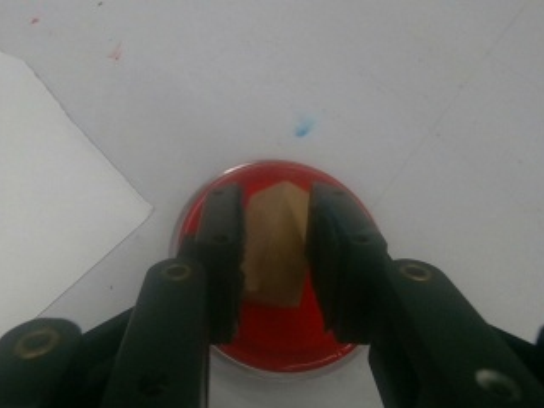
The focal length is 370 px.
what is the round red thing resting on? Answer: the round red thing is on a white surface with a few colored marks.
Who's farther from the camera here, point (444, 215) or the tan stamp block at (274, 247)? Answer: point (444, 215)
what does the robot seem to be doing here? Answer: it seems to be picking up an object from a round red item or placing it there.
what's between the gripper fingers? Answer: a tan, angular block
